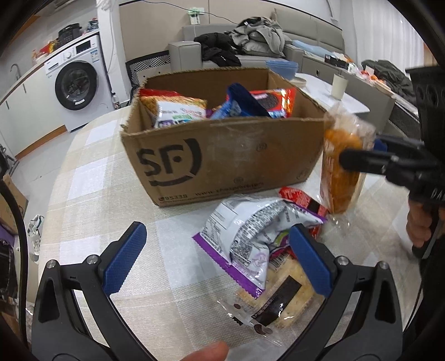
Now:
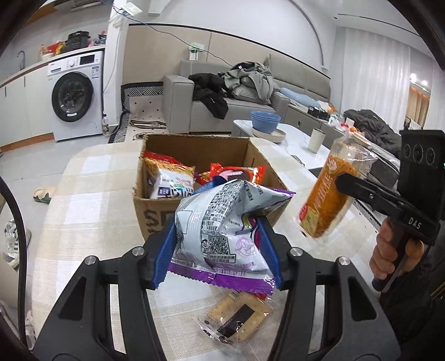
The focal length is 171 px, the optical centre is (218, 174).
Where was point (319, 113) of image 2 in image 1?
[337, 62]
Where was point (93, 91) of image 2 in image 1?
[97, 74]
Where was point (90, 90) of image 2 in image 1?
[93, 74]
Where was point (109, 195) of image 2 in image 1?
[114, 158]
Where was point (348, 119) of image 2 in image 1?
[367, 68]
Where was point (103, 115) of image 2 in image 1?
[112, 94]
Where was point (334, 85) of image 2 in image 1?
[347, 37]
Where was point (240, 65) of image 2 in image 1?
[245, 21]
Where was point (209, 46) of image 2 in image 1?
[209, 8]
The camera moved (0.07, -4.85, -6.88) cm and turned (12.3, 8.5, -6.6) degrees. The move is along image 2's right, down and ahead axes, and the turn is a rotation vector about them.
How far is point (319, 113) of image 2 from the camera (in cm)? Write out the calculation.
Same point in image 1: (337, 62)
Lens distortion: too large to triangulate
Depth by eye: about 152.4 cm
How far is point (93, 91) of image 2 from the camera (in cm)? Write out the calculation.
Same point in image 1: (97, 74)
Lens distortion: too large to triangulate
Depth by eye: about 134.4 cm
